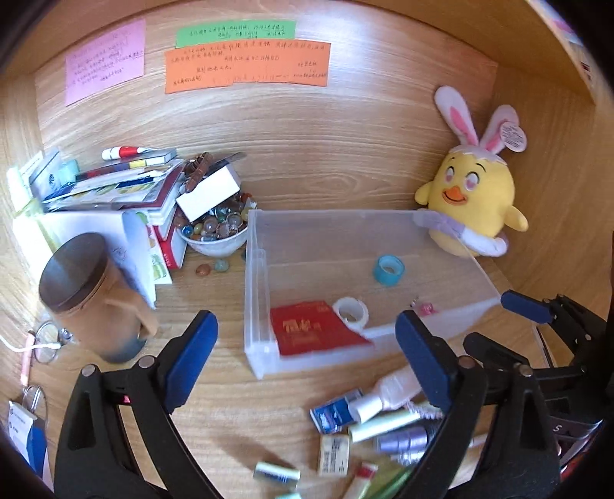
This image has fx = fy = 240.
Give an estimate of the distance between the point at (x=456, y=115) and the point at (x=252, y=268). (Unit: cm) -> 36.5 centimeters
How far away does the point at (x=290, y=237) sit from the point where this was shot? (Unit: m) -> 0.286 meters
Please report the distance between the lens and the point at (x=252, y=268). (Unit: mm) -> 197 millimeters
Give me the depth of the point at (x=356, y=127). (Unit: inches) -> 11.9 inches
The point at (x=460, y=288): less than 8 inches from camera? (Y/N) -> N
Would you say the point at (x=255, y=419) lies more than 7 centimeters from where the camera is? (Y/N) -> Y
